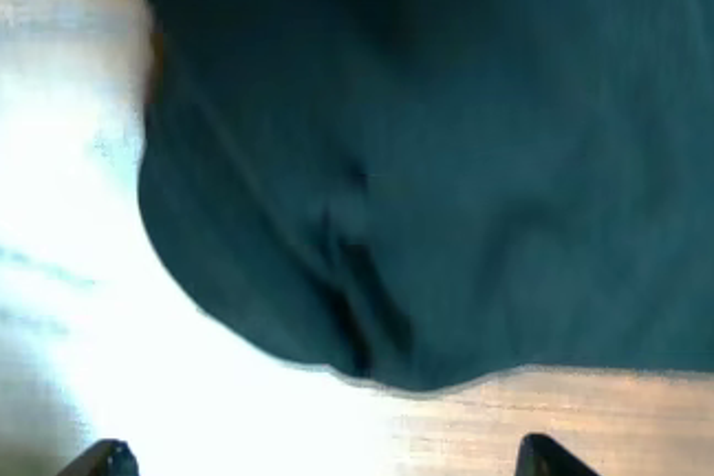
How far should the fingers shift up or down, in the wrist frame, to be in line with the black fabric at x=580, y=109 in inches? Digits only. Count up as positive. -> 0.6
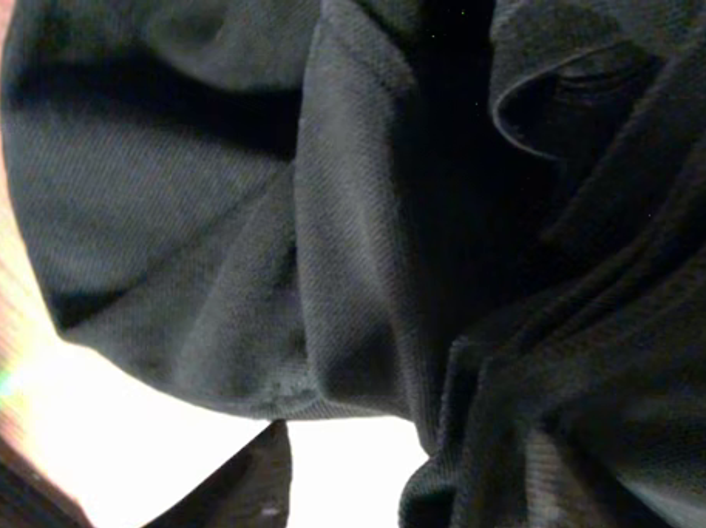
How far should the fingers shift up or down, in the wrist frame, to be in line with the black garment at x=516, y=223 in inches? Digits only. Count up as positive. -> 1.6
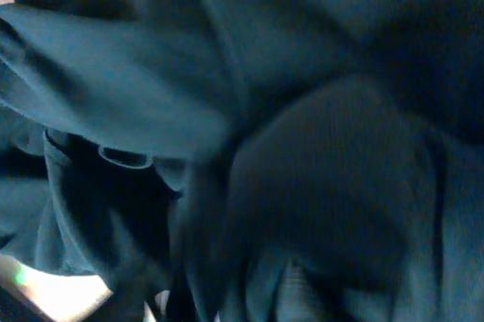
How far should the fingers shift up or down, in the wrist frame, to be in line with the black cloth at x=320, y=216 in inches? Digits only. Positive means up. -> 0.5
